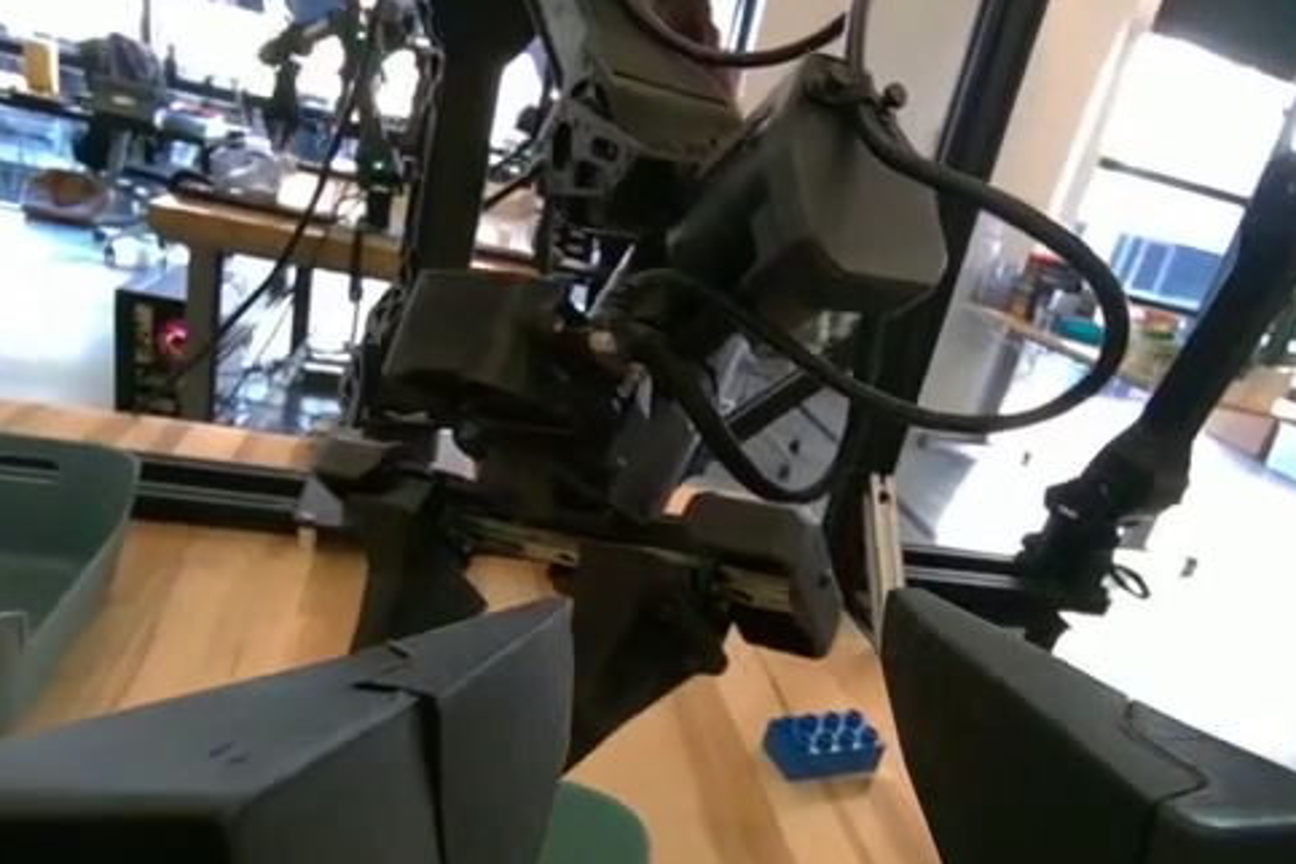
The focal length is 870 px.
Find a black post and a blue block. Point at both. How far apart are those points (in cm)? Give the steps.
Black post: pixel (969, 140), depth ~ 60.9 cm
Blue block: pixel (819, 744), depth ~ 49.3 cm
Gap in the image plane ~ 41.0 cm
Depth gap = 60.9 - 49.3 = 11.6 cm
Total distance = sqrt(gap in the image plane**2 + depth gap**2) = sqrt(41.0**2 + 11.6**2) = 42.6 cm
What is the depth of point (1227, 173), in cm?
437.8
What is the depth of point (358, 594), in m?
0.562
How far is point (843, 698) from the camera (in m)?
0.576
